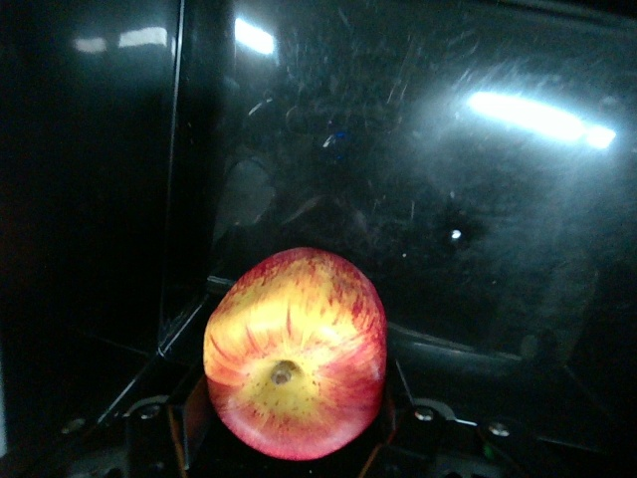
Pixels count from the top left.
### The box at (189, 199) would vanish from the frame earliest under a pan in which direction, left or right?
right

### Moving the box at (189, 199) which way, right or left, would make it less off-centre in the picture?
right

